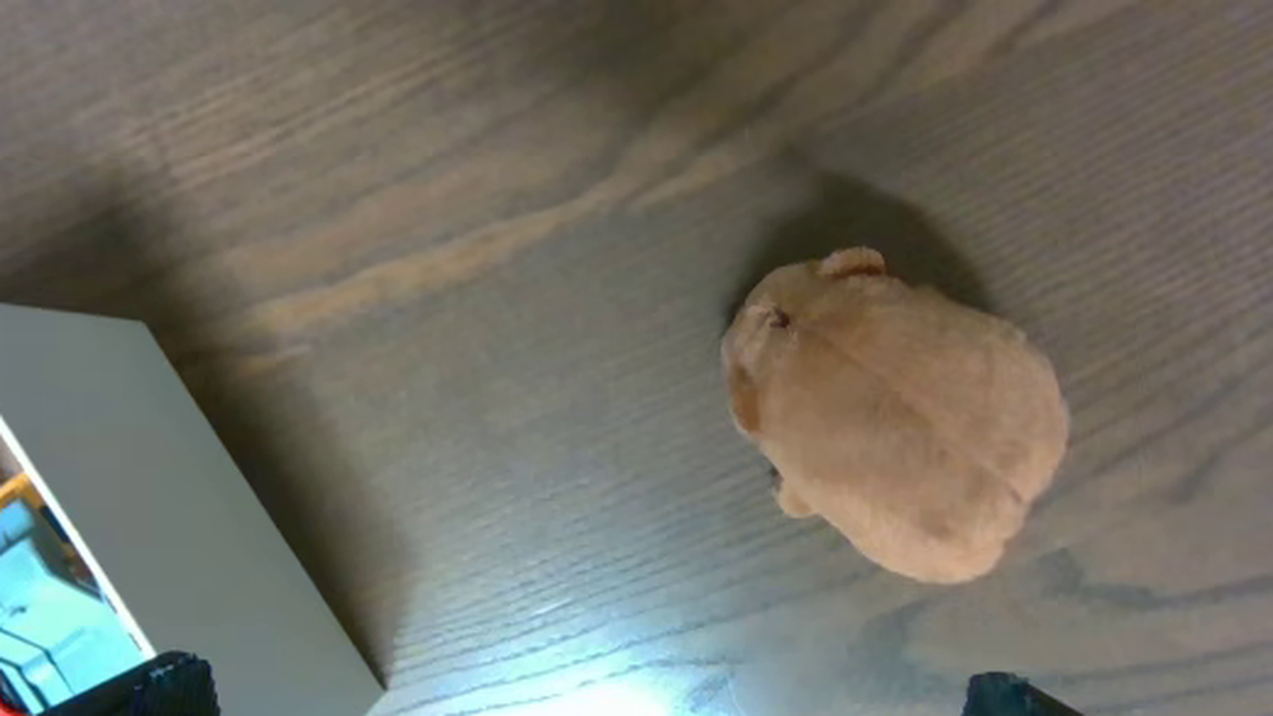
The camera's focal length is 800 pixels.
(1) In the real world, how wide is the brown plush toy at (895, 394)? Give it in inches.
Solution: roughly 4.2 inches
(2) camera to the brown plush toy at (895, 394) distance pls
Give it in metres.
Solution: 0.224 metres from the camera.
